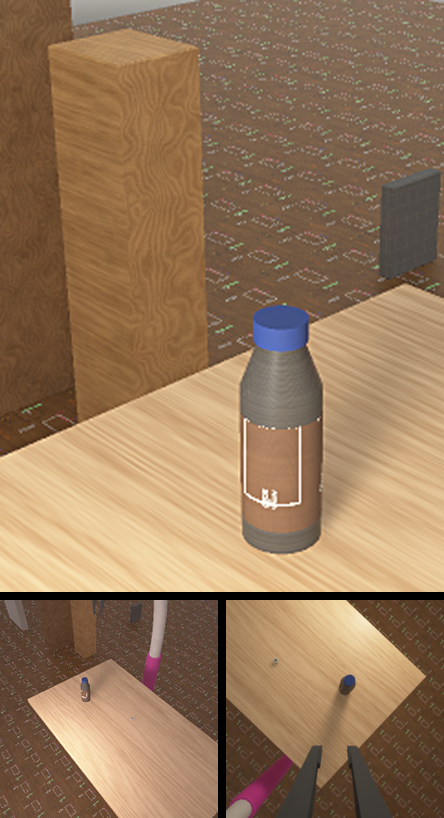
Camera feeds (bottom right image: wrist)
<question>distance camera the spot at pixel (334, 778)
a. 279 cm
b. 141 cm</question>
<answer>b</answer>
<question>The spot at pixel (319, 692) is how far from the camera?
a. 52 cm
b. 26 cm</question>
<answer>a</answer>
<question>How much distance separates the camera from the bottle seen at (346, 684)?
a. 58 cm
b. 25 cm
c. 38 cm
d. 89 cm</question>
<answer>c</answer>
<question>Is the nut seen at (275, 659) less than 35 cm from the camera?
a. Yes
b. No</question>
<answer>b</answer>
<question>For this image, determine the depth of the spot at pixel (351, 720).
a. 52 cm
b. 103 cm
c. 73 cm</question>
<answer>a</answer>
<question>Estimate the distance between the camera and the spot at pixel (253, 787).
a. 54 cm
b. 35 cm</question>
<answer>a</answer>
